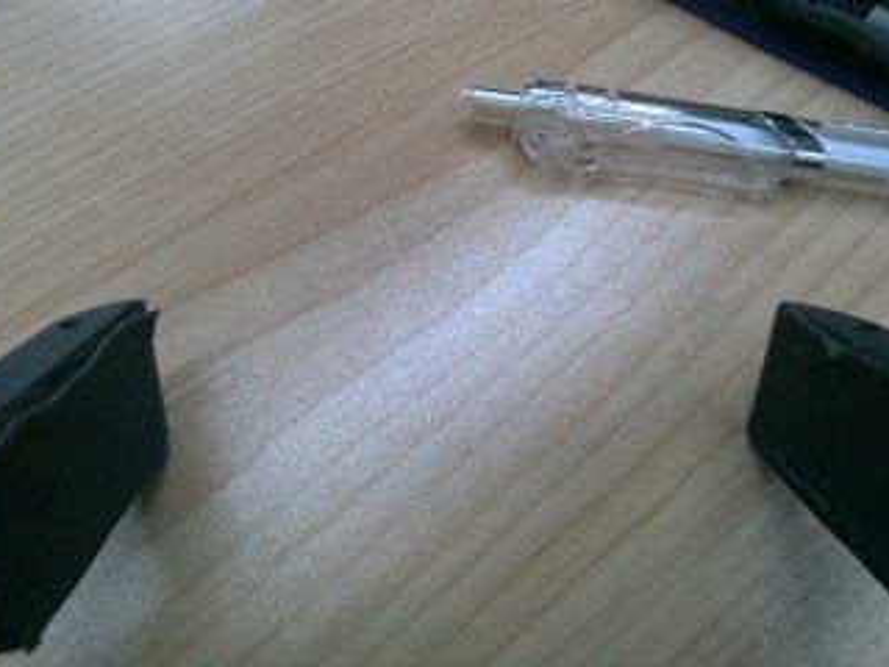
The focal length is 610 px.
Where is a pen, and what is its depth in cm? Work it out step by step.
Location: (601, 132)
Endpoints: (728, 193), (739, 110)
Size in pixels = sqrt((739 - 728)^2 + (193 - 110)^2) = 84 px
Physical size ≈ 1.5 cm
Depth = focal length * physical size / size in pixels = 610 * 1.5 / 84 = 10.9 cm
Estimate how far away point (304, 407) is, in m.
0.10
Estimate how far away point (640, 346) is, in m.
0.10
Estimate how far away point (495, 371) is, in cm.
10.2
